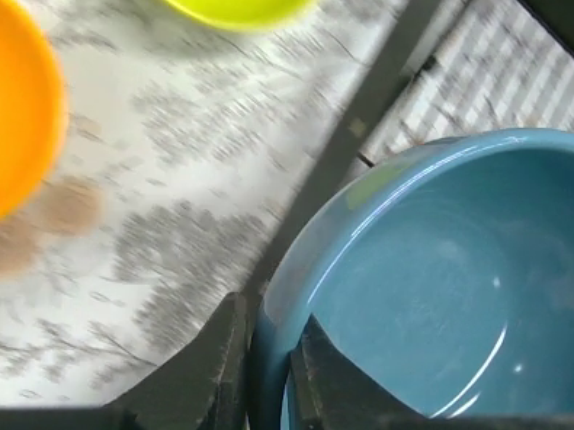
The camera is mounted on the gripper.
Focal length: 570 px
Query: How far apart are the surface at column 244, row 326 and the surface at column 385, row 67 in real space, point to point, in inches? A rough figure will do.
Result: 9 inches
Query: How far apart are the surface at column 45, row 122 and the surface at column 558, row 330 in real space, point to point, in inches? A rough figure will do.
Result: 8 inches
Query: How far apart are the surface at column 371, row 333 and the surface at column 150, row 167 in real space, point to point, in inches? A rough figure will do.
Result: 7 inches
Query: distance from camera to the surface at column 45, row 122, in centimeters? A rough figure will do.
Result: It's 24 centimeters away.
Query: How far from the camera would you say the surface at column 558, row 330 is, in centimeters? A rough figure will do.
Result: It's 17 centimeters away.
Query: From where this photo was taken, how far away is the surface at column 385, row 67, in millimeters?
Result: Approximately 307 millimeters.
